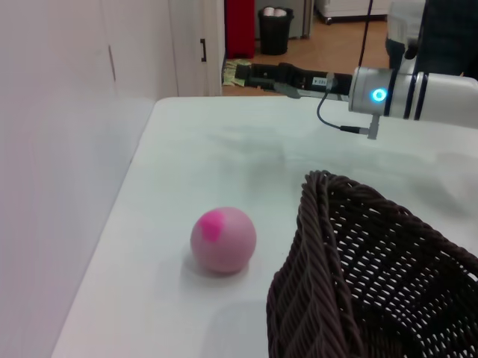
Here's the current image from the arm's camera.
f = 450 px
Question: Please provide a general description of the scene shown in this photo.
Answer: A round pink object rests on a white surface, with a dark brown woven basket in the right foreground. A white and black robotic arm extends over the far side of the surface from the right. A pale wall runs along the left, and a dark bin stands on a brown floor in the background.

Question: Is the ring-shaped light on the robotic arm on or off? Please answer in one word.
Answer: On

Question: Guess how far the object at pixel (222,240) is from the lens. [m]
Answer: 0.415

Question: Edge to edge, how wide is the object at pixel (222,240) in m?
Answer: 0.063

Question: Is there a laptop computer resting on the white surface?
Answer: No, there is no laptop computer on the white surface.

